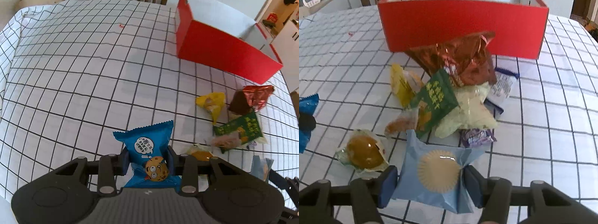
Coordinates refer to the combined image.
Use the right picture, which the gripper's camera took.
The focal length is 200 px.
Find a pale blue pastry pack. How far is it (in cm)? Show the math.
Pixel: (436, 176)
Edge pixels: (431, 205), (445, 145)
Size in pixels = √((445 − 431)² + (205 − 145)²) = 62 px
Physical size ≈ 4.5 cm
Depth = focal length × physical size / size in pixels = 200 × 4.5 / 62 = 14.5 cm
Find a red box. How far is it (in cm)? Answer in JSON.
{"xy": [463, 23], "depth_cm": 29.2}
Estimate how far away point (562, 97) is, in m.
0.264
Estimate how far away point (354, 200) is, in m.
0.072
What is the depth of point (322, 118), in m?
0.286
